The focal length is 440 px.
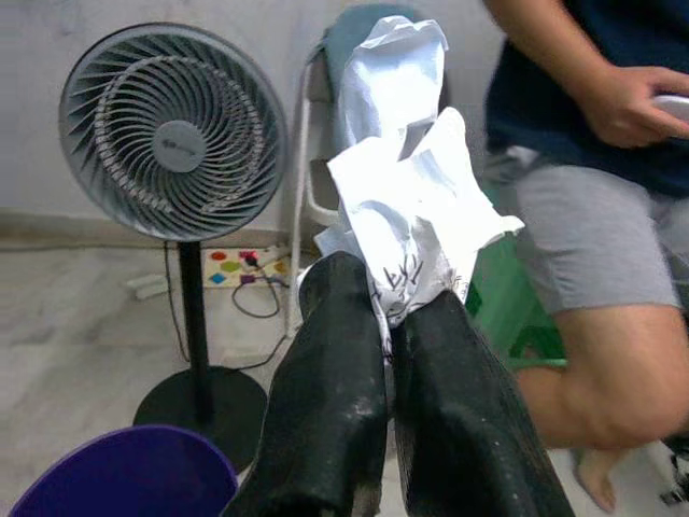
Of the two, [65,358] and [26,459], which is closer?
[26,459]

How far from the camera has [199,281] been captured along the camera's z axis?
30.07 inches

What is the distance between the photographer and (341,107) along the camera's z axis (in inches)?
4.18

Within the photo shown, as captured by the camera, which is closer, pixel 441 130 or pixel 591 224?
pixel 441 130

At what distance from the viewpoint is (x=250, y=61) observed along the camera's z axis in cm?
52.5

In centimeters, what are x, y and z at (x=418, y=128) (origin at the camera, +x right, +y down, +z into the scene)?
(1.6, -2.8, 9.7)

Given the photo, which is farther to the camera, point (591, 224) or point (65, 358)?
point (65, 358)

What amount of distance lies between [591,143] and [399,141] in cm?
61.7

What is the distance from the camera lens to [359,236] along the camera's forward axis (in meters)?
0.078

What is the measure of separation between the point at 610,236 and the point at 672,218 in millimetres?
157

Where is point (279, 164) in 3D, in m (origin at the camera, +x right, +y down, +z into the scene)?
(-0.084, -0.119, 0.567)

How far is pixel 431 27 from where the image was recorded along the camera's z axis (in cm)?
9.8

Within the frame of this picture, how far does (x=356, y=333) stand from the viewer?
0.208ft

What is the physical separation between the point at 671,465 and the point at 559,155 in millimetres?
822

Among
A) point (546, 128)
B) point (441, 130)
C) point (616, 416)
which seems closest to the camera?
point (441, 130)

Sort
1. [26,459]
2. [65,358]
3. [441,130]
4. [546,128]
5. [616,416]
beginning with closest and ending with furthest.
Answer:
[441,130] < [616,416] < [546,128] < [26,459] < [65,358]

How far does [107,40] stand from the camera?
473 millimetres

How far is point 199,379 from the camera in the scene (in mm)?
857

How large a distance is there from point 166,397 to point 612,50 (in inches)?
40.12

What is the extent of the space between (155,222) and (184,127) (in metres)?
0.131

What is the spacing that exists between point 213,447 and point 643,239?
633mm

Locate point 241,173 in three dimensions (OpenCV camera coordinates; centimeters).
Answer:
(-13.2, -10.5, 56.4)

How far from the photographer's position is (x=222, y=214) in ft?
1.889
